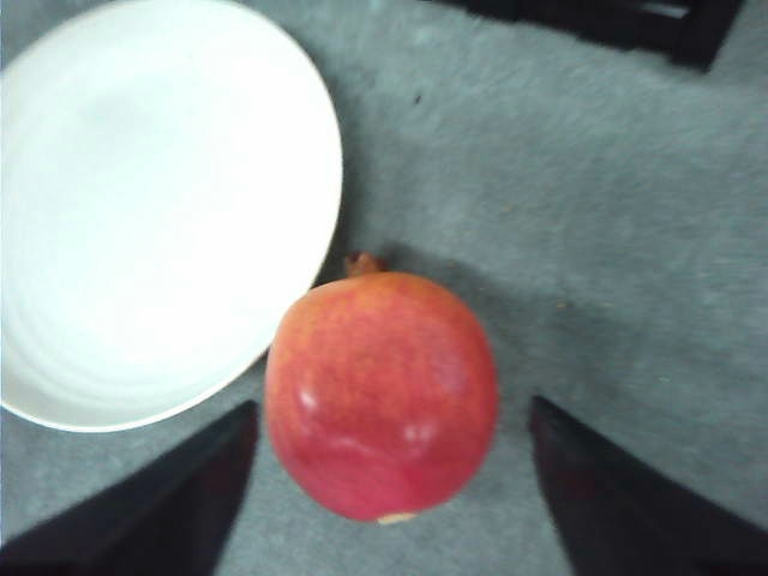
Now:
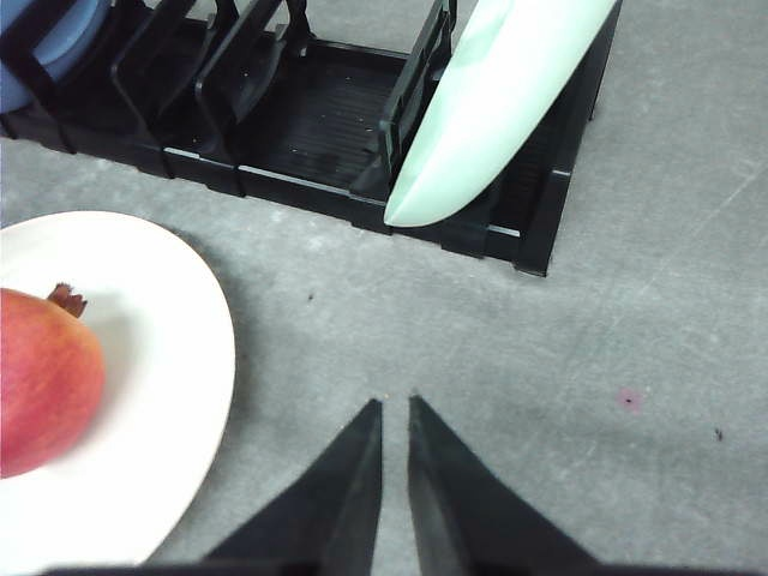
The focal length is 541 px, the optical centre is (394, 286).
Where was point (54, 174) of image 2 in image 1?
out of view
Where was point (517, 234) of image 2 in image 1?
[681, 15]
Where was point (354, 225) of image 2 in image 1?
[471, 10]
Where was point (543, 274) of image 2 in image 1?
[704, 69]
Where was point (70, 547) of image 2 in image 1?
[182, 346]
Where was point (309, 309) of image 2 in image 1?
[416, 112]
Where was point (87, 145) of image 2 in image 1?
out of view
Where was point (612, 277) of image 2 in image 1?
out of view
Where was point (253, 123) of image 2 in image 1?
out of view
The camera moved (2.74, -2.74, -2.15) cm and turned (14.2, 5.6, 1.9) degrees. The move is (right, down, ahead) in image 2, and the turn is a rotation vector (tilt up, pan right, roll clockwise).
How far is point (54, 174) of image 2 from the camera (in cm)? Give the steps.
Same point in image 1: out of view, so can't triangulate
Depth ≈ 33.9 cm
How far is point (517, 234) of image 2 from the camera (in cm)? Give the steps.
Same point in image 1: (681, 15)
Lens distortion: small
Without the rotation = (681, 15) rotated by (-14.2, -5.6, -1.9) degrees = (590, 167)
Disparity in x = 590 - 517 = 73 px
Pixels from centre = 590 - 394 = 196 px
Depth = (focal length * move right - pixels from centre * move ahead) / disparity = (541 * 2.74 - 196 * (-2.15)) / 73 = (1482.34 - (-421.4)) / 73 = 1903.74 / 73 = 26.1 cm
